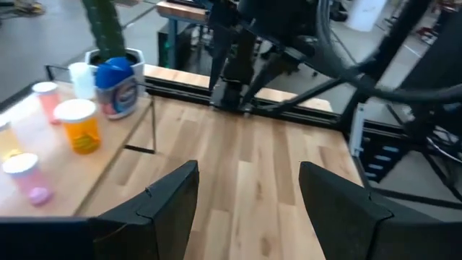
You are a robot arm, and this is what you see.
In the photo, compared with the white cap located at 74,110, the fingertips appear lower.
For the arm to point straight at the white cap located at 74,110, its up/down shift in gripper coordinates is 2.2 cm down.
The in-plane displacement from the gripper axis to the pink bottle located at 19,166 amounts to 22.4 cm to the left and 5.6 cm down.
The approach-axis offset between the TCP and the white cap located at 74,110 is 19.6 cm.
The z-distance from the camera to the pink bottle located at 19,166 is 23.2 cm.
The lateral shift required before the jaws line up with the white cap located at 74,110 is 21.7 cm to the left.
